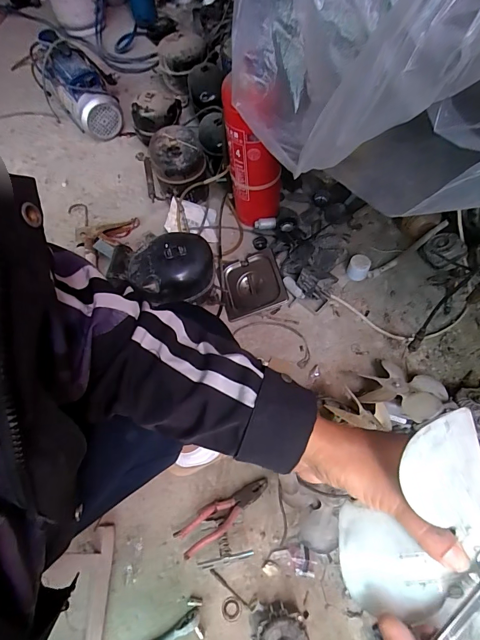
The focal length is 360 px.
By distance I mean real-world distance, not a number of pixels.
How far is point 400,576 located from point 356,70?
1.615 ft

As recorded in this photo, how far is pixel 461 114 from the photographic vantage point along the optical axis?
0.391 meters

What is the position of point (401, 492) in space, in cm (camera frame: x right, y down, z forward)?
(10.8, 11.5, 24.1)

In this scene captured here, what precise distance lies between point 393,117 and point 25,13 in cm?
190.5

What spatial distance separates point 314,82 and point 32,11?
5.408ft

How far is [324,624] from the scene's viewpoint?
612mm

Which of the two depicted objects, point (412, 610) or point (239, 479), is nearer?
point (412, 610)

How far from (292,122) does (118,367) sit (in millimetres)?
492

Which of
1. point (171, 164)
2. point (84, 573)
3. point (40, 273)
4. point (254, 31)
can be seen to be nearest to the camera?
point (40, 273)

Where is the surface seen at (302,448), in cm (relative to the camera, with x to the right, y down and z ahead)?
(4.8, 9.8, 27.4)

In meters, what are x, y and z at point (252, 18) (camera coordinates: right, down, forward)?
(0.018, -0.454, 0.544)

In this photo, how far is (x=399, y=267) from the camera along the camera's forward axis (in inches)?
35.84

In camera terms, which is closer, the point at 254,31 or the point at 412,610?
the point at 412,610

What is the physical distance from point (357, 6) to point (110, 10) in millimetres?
1546

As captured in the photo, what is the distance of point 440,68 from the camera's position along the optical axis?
1.089ft

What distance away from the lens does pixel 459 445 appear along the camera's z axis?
245mm

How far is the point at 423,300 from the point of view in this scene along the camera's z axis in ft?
2.867

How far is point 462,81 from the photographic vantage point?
0.349m

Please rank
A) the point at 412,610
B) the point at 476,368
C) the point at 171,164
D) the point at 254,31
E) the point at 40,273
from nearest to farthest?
the point at 40,273 → the point at 412,610 → the point at 254,31 → the point at 476,368 → the point at 171,164

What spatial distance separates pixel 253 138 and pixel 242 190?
6.19 inches

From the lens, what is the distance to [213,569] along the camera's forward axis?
654 millimetres

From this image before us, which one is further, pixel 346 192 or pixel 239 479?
pixel 346 192

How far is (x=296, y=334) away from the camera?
0.857 meters
